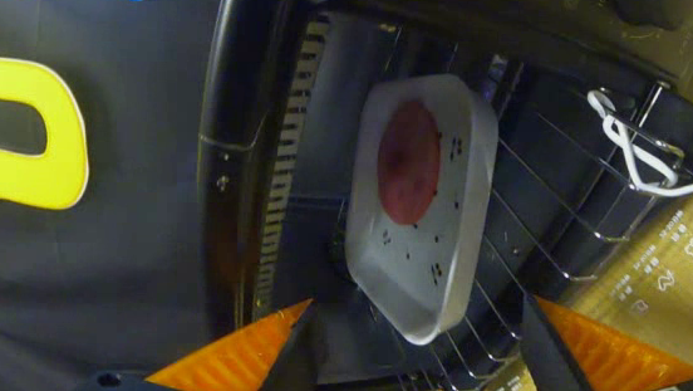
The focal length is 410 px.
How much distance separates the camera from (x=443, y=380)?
0.808ft

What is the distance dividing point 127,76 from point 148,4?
0.390 feet

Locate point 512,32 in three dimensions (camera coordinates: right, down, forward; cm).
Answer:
(4.3, -4.9, 9.1)

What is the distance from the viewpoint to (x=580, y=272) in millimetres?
158

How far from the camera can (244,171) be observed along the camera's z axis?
0.11 meters

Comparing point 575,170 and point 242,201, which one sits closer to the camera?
point 242,201

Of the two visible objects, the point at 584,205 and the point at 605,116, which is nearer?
the point at 605,116

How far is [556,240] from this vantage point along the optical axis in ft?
0.56

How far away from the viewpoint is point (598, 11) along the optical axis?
8.8 cm

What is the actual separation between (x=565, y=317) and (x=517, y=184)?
0.10 metres

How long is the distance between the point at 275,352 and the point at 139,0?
0.55 metres

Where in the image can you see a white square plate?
(446, 245)

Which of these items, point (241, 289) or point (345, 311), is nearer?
point (241, 289)

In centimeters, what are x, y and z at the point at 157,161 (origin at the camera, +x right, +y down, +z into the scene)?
(-29.6, -4.8, 57.5)

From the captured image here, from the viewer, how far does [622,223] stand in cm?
13.6

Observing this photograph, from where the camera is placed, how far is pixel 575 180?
15.9 cm

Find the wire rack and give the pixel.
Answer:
(550,182)

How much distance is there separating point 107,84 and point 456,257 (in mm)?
557

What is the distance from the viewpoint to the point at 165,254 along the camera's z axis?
66.2 centimetres
